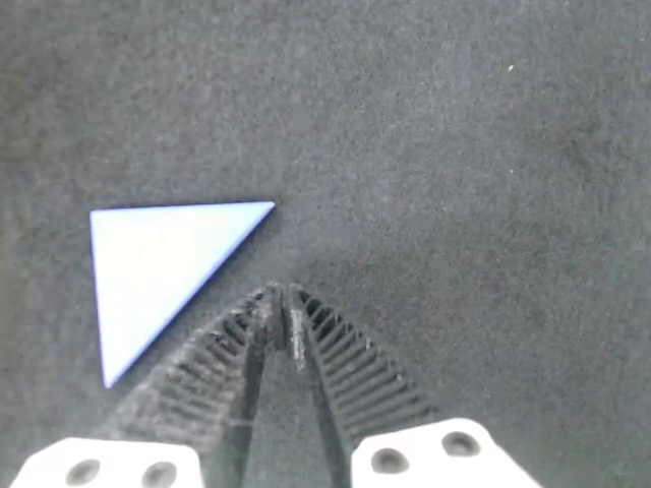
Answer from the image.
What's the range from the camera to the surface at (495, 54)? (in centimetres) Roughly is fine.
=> 15 centimetres.
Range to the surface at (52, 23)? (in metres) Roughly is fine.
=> 0.13 metres.
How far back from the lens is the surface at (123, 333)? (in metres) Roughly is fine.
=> 0.13 metres.
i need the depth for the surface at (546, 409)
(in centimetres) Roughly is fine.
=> 16 centimetres.
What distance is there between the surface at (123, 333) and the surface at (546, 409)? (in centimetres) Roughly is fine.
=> 14 centimetres.
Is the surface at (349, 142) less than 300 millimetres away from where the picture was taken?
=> Yes.
